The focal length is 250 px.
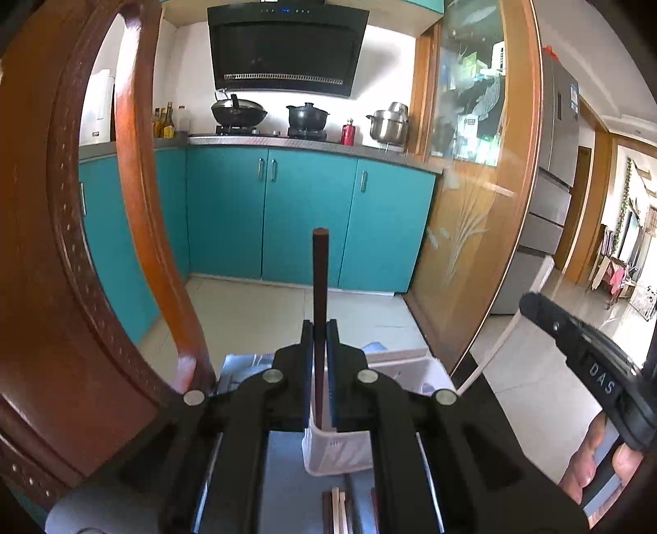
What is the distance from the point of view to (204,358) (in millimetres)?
305

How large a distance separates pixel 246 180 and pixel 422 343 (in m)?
1.157

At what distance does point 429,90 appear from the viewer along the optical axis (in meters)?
1.200

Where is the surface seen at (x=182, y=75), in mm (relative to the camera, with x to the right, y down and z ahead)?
(-942, -1319, 1195)

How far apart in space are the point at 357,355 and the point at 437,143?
1.451m

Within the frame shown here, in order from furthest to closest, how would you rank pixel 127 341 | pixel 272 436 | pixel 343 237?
pixel 343 237 > pixel 272 436 > pixel 127 341

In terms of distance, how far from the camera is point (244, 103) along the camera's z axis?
1061 millimetres

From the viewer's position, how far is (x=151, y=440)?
0.153ft

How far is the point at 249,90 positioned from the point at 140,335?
151.4cm

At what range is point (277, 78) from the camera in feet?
4.021

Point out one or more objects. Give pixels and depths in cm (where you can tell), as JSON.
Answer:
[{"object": "dark chopstick", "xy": [319, 296], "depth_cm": 11.2}, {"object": "table", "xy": [283, 485]}, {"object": "white basket", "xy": [337, 452], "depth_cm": 19.1}]

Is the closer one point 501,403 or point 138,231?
point 138,231

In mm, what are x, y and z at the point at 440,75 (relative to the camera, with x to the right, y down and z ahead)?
(730, -1128, 1055)

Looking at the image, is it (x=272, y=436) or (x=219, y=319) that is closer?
(x=272, y=436)

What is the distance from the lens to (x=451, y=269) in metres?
1.021

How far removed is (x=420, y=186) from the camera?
1.157m

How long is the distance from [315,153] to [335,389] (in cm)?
114.5

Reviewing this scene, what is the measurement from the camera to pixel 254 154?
1.070 meters
